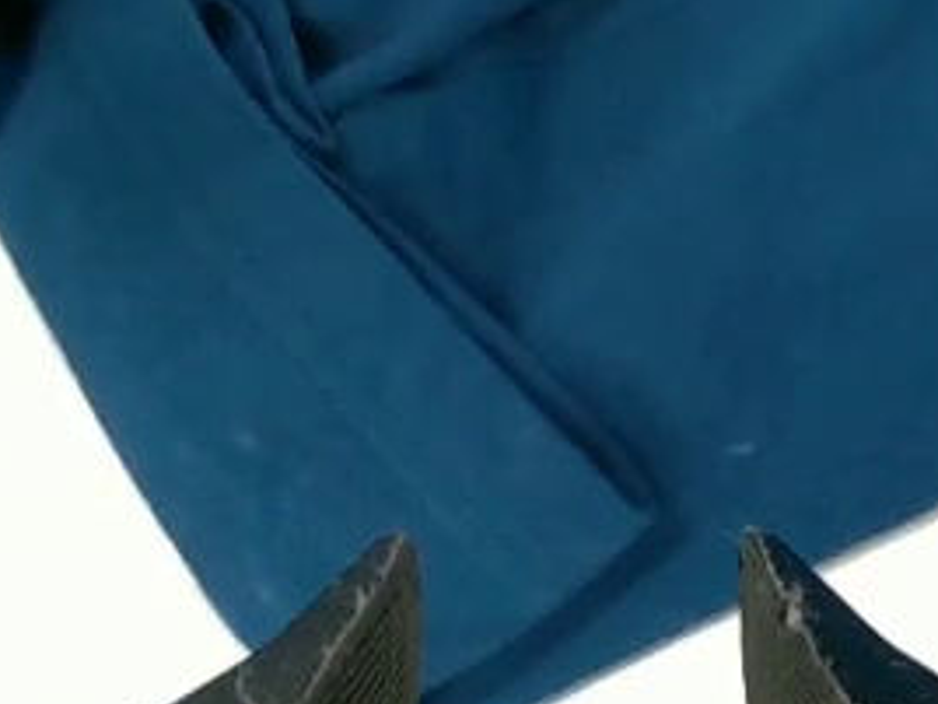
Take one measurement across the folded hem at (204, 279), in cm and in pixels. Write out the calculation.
Real size ~ 6.1 cm
Endpoints: (74, 373), (341, 181)
Size in pixels = sqrt((341 - 74)**2 + (373 - 181)**2) = 329 px
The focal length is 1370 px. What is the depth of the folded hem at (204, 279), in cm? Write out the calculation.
Depth = focal length * real size / size in pixels = 1370 * 6.1 / 329 = 25.4 cm
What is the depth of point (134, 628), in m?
0.262
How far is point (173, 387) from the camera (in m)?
0.242
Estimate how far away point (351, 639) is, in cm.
11.7
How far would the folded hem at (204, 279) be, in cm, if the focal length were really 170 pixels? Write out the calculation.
Depth = focal length * real size / size in pixels = 170 * 6.1 / 329 = 3.2 cm
